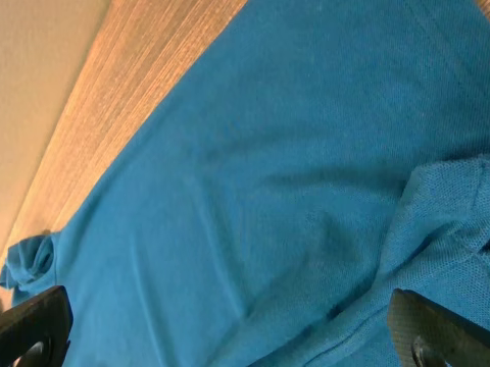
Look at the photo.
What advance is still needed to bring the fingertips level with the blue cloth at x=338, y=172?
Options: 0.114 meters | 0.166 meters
0.114 meters
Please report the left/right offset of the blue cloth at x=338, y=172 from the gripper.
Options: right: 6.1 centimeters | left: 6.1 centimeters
right: 6.1 centimeters
